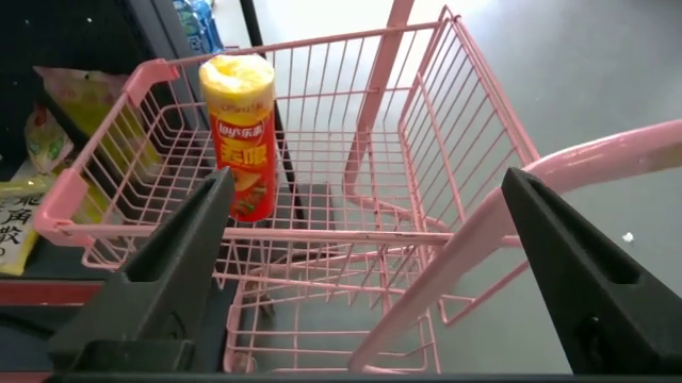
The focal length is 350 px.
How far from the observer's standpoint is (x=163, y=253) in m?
0.091

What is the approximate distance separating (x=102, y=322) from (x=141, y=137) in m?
0.576

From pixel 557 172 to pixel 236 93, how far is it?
259 millimetres

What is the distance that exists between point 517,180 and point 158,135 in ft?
2.021

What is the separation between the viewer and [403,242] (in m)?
0.271

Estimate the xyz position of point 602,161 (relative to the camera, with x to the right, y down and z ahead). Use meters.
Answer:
(0.137, -0.016, 0.183)

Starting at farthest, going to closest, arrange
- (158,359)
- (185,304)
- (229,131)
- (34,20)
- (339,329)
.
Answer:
(339,329), (34,20), (229,131), (185,304), (158,359)

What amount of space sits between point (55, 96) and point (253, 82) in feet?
1.483

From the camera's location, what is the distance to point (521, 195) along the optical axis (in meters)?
0.111

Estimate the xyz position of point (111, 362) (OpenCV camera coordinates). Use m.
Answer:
(-0.041, 0.030, 0.061)

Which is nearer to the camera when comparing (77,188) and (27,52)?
(77,188)

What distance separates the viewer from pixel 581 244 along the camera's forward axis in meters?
0.089

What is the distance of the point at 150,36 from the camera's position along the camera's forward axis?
546 mm

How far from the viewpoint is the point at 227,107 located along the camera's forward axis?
1.069 ft

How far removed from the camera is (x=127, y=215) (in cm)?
59.9

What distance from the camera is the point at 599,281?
0.076 meters

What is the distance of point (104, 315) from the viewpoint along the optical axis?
6.9 centimetres

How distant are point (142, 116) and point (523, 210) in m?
0.590

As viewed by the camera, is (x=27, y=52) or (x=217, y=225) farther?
(x=27, y=52)

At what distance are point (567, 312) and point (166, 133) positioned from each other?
640mm

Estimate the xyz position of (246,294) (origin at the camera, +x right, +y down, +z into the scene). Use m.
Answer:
(-0.257, 0.278, 0.932)

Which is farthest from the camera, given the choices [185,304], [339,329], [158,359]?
[339,329]

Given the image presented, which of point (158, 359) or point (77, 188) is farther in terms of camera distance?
point (77, 188)
